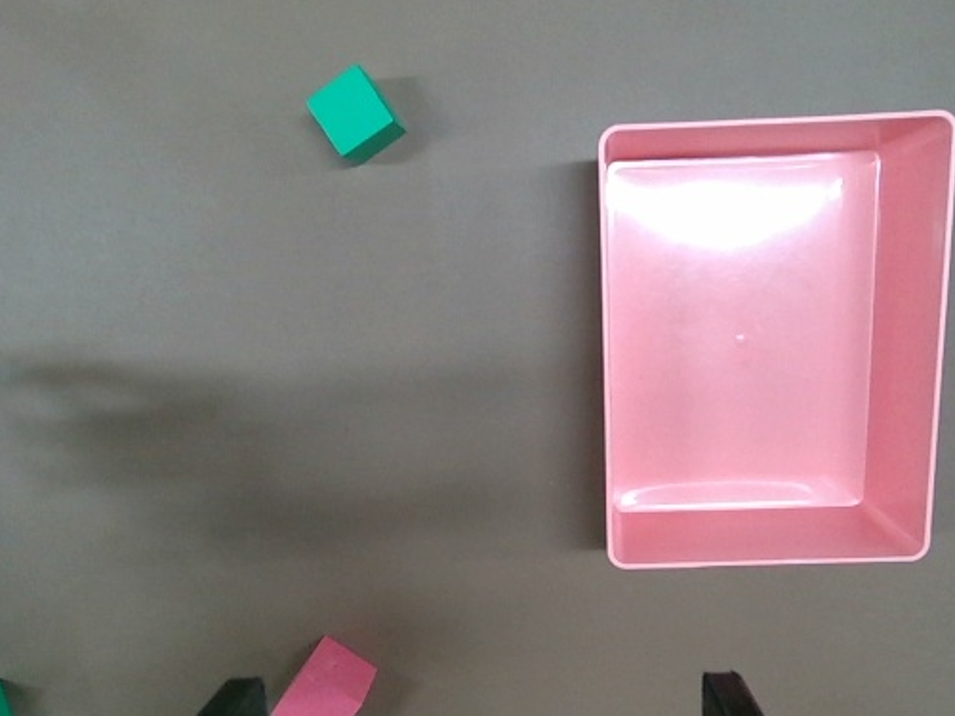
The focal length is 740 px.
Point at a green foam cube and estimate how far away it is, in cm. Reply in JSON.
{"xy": [349, 107], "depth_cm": 54.7}
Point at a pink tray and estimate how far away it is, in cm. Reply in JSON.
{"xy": [778, 250], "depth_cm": 60.4}
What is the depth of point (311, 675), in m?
0.64
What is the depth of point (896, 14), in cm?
56.4
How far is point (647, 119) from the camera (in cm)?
58.8
